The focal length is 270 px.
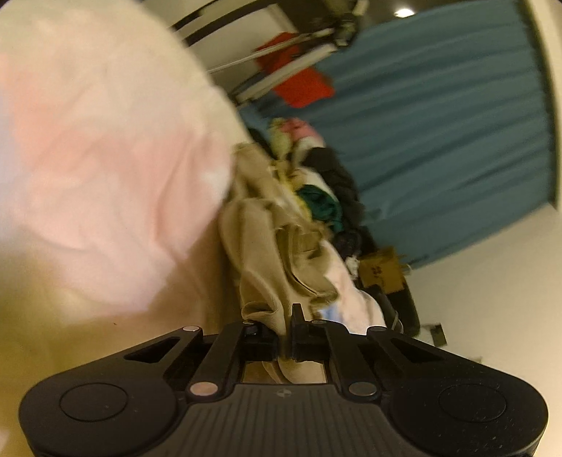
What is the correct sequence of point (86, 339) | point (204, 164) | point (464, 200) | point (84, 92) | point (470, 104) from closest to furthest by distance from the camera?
point (86, 339)
point (84, 92)
point (204, 164)
point (470, 104)
point (464, 200)

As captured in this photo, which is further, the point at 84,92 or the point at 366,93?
the point at 366,93

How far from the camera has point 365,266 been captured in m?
1.739

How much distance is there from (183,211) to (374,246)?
5.813 ft

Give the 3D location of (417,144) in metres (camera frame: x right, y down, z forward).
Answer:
(0.818, -0.518, 1.419)

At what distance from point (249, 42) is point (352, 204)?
3.558 ft

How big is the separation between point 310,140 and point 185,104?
91.8cm

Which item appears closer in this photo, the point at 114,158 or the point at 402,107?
the point at 114,158

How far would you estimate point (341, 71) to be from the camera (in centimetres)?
124.9

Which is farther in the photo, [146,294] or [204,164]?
[204,164]

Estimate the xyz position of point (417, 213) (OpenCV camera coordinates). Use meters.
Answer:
(0.927, -0.115, 1.671)

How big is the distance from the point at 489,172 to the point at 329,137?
1.156m

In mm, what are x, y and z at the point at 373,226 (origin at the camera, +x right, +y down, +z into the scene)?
(631, -18, 1774)

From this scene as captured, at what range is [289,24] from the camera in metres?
1.207

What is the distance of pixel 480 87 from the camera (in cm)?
112.7

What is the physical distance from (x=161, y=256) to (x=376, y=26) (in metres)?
1.518

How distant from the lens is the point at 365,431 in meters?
0.043

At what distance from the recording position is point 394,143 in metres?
1.441

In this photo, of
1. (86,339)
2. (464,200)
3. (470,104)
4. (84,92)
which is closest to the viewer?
(86,339)

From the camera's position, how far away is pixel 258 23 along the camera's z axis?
1198 millimetres

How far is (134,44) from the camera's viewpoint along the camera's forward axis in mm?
259

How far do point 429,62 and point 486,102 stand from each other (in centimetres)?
46.7

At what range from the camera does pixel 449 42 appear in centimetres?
102.1
